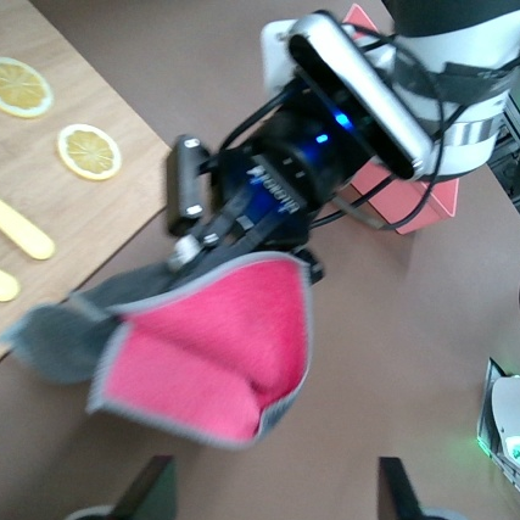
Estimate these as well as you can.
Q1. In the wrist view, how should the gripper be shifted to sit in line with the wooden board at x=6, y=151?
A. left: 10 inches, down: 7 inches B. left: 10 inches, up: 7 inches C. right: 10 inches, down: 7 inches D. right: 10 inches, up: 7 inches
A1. B

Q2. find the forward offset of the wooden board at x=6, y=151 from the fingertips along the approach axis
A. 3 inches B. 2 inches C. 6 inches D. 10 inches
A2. D

